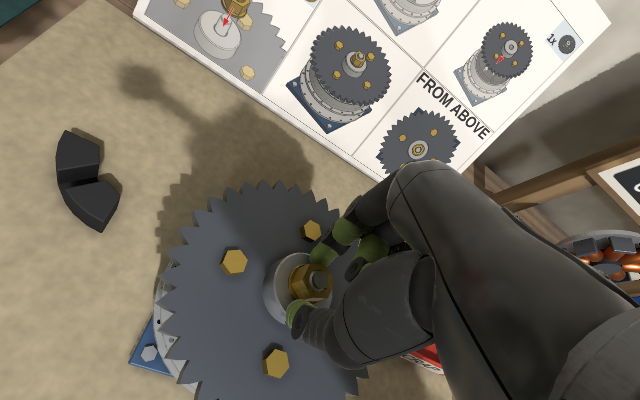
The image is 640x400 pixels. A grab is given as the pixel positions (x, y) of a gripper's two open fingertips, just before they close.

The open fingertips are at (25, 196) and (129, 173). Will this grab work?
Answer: Yes

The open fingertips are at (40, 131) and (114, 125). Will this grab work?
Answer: No

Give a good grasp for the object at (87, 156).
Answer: [[41, 196], [118, 179]]

